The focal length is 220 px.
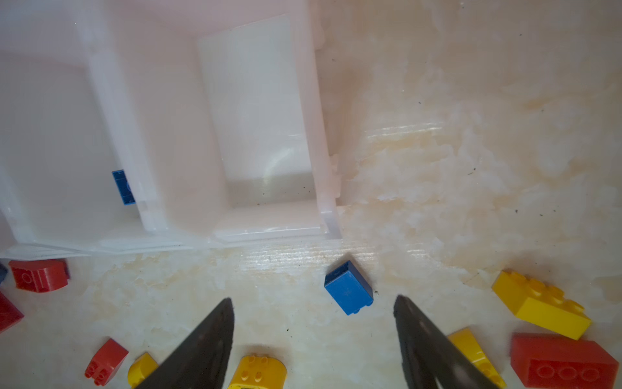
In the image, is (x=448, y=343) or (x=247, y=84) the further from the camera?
(x=247, y=84)

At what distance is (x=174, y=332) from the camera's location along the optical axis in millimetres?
282

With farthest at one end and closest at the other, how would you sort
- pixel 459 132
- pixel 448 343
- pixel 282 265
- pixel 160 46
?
pixel 282 265, pixel 459 132, pixel 160 46, pixel 448 343

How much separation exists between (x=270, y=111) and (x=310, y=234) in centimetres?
10.5

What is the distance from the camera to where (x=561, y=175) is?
0.562 ft

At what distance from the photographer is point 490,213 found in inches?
7.34

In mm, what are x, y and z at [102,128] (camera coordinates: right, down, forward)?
(-214, -54, 220)

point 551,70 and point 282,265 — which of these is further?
point 282,265

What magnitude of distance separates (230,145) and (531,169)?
25.4 centimetres

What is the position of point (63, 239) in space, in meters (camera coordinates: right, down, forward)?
(-0.211, 0.042, 0.183)

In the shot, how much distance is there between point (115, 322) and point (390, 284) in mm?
364

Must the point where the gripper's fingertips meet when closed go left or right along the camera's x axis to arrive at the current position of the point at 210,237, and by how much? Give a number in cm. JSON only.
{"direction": "left", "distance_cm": 8.4}

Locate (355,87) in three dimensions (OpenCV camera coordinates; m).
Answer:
(0.035, -0.076, 0.178)

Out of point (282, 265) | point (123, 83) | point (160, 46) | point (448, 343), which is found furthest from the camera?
point (282, 265)

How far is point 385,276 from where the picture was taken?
8.53 inches

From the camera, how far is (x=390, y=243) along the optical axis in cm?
20.7

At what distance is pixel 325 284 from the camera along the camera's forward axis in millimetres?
213

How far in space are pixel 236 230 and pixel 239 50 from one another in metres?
0.141

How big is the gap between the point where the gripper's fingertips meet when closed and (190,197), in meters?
0.125

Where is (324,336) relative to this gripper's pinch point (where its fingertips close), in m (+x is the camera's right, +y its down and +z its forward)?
(0.013, 0.110, 0.152)

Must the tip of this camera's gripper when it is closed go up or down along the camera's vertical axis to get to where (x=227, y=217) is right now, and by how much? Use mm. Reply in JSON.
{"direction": "up", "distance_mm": 23}

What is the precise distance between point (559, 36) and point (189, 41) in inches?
10.92

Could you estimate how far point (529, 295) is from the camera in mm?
170

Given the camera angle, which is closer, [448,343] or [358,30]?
[448,343]

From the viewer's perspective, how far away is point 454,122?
17.4cm

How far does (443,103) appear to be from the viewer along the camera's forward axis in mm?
172

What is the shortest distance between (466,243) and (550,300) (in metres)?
0.065
